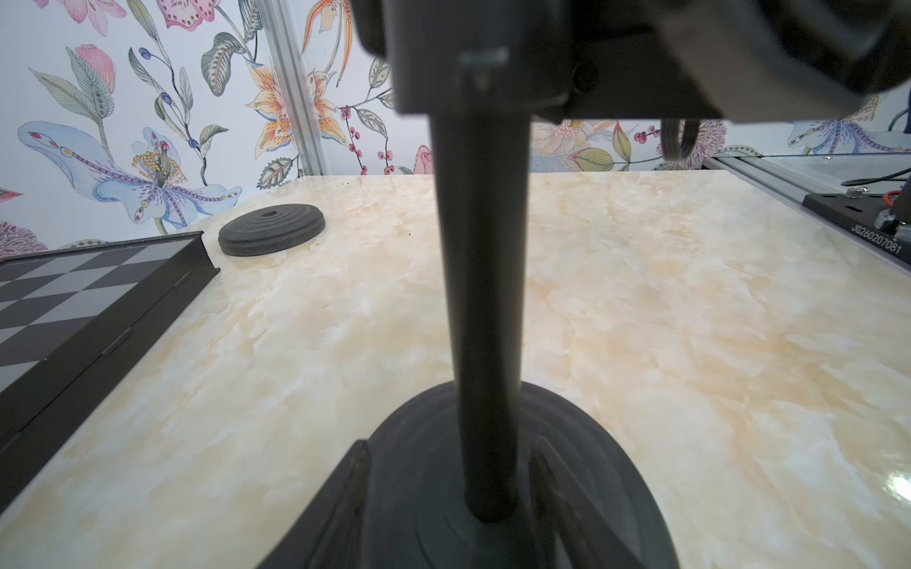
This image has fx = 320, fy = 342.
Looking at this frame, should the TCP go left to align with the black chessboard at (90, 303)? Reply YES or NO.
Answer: YES
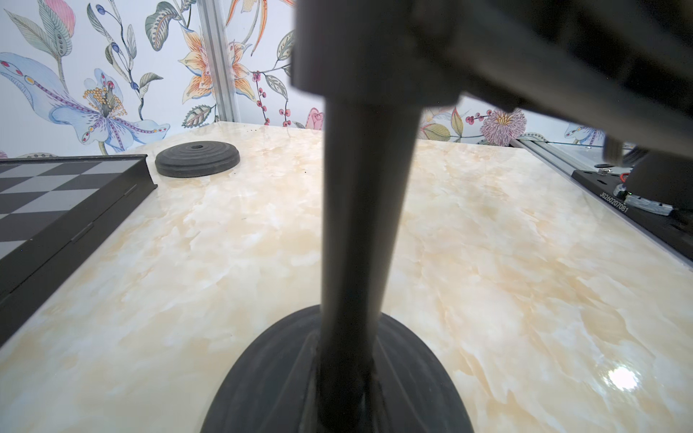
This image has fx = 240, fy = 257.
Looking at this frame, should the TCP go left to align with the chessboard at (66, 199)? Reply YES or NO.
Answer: YES
